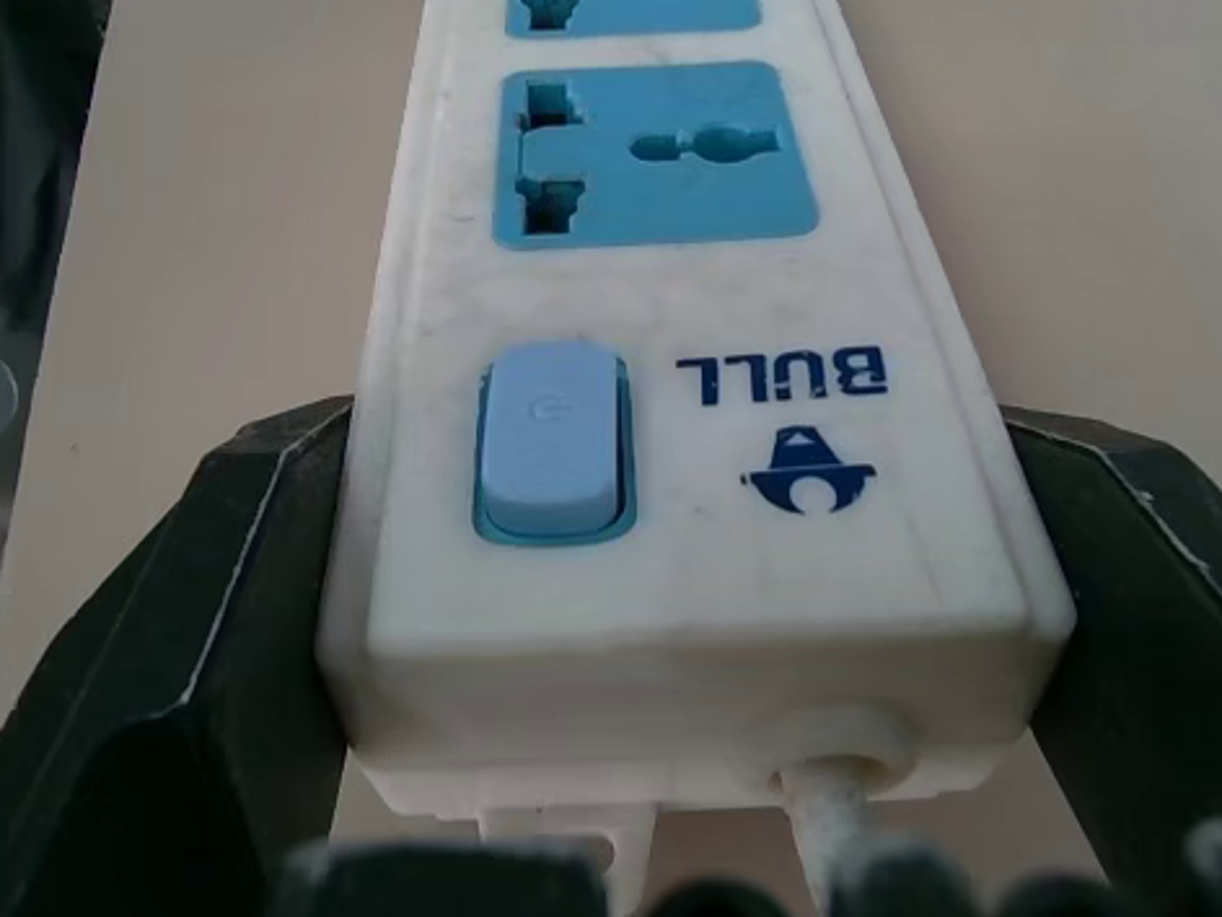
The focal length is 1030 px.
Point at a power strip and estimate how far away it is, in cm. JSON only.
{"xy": [687, 537], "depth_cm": 7.5}
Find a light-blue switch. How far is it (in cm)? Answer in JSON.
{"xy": [550, 452], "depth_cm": 7.8}
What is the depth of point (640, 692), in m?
0.074
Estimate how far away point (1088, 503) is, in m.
0.074
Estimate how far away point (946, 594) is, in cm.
7.1
